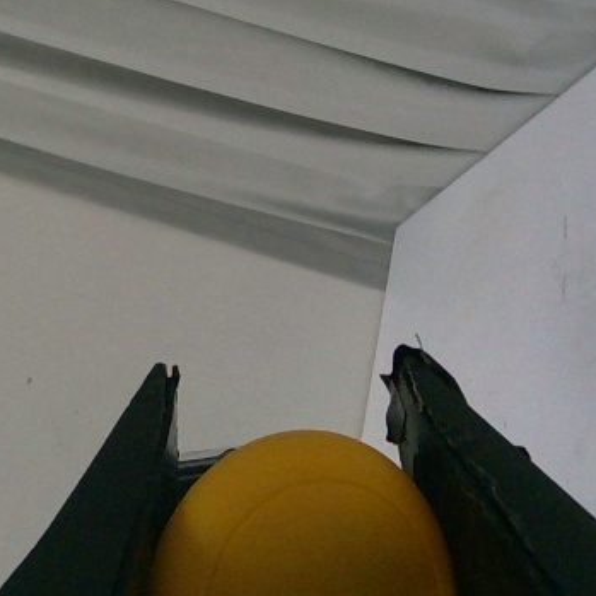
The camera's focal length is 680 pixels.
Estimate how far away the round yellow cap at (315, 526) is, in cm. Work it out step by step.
True size ≈ 3.2 cm
Endpoints: (166, 526), (438, 526)
Size in the image = 438 - 166 = 272 px
Depth = focal length * true size / size in the image = 680 * 3.2 / 272 = 8.0 cm
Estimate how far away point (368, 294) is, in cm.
93.4
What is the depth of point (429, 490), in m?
0.084
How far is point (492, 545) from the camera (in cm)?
7.0
